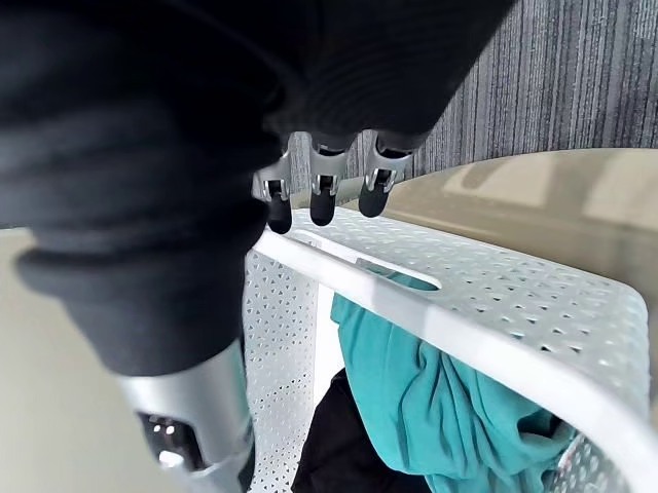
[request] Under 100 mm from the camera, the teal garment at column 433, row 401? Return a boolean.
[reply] false
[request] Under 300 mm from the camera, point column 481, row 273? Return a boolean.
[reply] true
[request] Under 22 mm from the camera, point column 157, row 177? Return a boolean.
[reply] false
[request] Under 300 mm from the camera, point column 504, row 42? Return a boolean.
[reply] false
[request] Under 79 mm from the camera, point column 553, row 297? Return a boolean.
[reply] false
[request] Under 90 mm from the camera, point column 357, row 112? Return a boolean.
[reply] true
